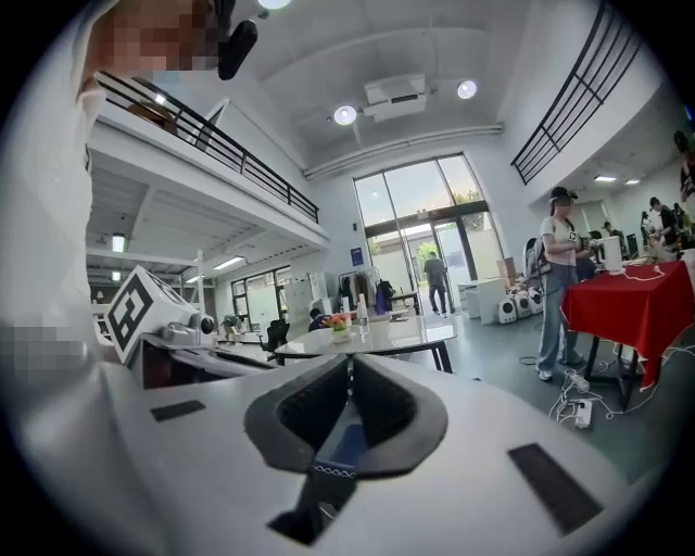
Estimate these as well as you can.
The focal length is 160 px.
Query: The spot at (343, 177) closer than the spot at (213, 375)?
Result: nope
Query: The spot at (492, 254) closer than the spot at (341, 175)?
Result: yep
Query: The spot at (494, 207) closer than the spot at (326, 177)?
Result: yep
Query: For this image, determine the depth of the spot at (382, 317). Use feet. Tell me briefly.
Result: Somewhere near 11.3 feet.
